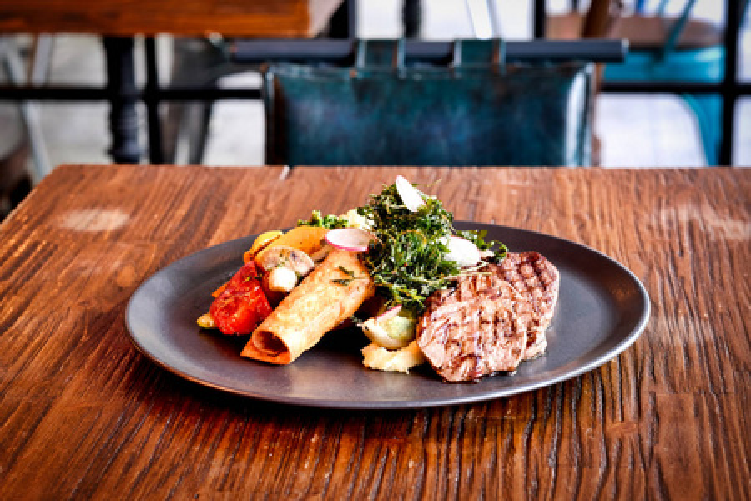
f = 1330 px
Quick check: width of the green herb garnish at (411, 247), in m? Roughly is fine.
0.07 m wide.
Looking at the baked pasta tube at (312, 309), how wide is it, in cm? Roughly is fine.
3 cm, roughly.
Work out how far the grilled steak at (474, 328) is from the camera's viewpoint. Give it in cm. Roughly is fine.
That's 73 cm.
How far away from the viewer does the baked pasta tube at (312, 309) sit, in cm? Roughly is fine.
It's about 74 cm away.
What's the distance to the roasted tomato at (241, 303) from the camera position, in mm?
768 mm or so.
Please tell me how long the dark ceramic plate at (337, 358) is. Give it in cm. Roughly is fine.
close to 29 cm
